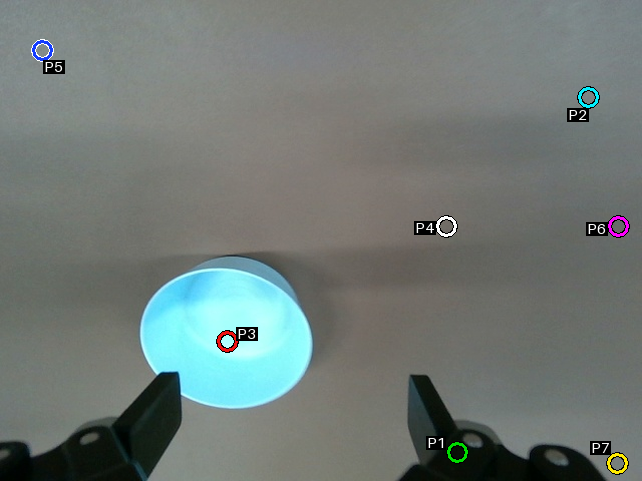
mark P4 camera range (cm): 29.0
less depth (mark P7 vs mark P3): mark P3
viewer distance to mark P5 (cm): 24.0
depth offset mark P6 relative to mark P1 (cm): 19.2
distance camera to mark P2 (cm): 25.7
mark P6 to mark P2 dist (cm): 10.3
